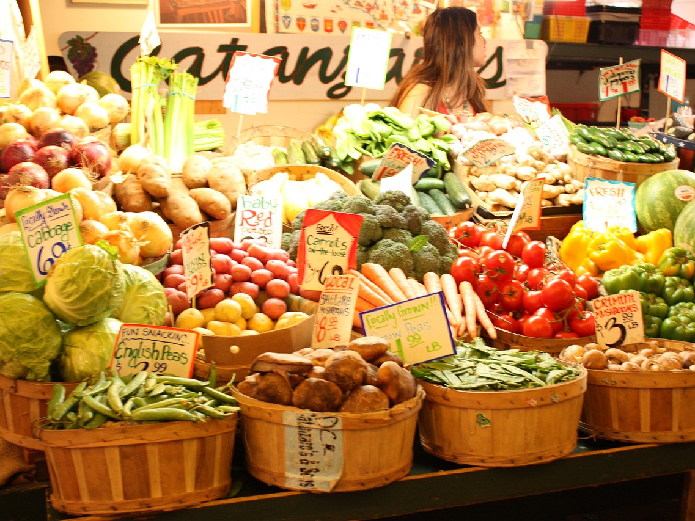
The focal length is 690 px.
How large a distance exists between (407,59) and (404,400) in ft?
16.1

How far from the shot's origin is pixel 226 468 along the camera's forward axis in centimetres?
202

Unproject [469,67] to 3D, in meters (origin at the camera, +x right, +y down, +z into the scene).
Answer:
(1.04, -1.64, 5.83)

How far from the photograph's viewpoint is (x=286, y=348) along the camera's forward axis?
240cm

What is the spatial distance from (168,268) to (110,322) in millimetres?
607

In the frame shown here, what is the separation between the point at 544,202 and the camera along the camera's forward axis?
171 inches

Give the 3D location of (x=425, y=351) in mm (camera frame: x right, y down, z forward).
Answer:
(256, 298, 2255)

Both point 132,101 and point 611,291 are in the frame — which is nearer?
point 611,291

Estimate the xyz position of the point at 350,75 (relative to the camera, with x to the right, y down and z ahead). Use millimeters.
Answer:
(23, -1337, 4985)

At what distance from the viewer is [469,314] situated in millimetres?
2823

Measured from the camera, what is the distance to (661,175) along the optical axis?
13.2 ft

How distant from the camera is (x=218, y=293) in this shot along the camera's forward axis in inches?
107

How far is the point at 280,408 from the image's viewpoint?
1.92m

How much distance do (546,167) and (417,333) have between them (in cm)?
279

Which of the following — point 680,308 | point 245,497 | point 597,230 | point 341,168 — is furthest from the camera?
point 341,168

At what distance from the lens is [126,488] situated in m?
1.86

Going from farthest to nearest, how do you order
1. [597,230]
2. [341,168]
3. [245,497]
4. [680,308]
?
[341,168] > [597,230] > [680,308] > [245,497]

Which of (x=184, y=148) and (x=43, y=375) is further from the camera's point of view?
(x=184, y=148)

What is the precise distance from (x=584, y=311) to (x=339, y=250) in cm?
109

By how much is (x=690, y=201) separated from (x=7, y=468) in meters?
3.55

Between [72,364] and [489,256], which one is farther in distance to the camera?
[489,256]

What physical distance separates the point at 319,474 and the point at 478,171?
3.20 m

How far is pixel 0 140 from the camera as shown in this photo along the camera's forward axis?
11.0 ft
